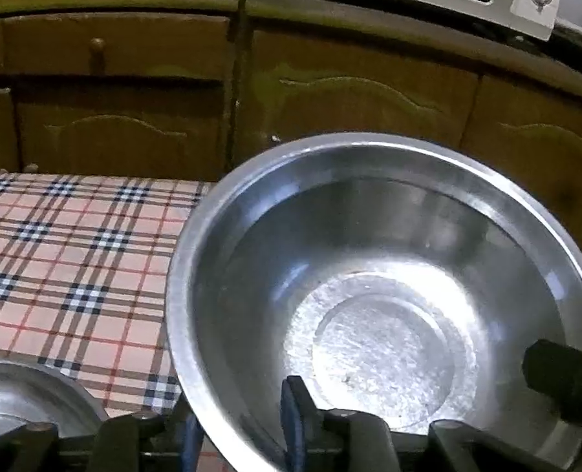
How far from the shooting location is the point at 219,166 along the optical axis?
0.82 m

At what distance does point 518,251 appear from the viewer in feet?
0.66

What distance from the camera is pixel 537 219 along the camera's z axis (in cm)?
19.3

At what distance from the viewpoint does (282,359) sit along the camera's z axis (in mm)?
181

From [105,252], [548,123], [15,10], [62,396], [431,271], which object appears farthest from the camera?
[548,123]

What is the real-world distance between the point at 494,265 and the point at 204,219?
0.427 ft

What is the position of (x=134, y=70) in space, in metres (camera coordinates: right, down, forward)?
(-0.239, -0.265, 0.696)

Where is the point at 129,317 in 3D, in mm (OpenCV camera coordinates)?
(-154, 76, 435)

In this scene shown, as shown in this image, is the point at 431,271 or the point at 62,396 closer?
the point at 431,271

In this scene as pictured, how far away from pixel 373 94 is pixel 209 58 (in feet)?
0.86

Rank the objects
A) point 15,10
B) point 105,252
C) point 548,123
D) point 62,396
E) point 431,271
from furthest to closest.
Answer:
point 548,123 → point 15,10 → point 105,252 → point 62,396 → point 431,271

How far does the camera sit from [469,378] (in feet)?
0.62

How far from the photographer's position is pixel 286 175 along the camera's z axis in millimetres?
195

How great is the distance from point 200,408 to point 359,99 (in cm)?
69.5

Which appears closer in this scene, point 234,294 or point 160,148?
point 234,294

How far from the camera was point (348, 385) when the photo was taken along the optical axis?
183mm

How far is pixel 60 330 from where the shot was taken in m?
0.40

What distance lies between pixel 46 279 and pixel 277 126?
454 millimetres

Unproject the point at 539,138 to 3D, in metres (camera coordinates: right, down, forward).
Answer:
(0.446, -0.182, 0.770)

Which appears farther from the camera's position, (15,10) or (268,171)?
(15,10)

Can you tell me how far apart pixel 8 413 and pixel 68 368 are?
0.07 metres

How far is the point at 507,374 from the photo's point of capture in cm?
18.4

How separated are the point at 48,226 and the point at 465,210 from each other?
48.7 centimetres
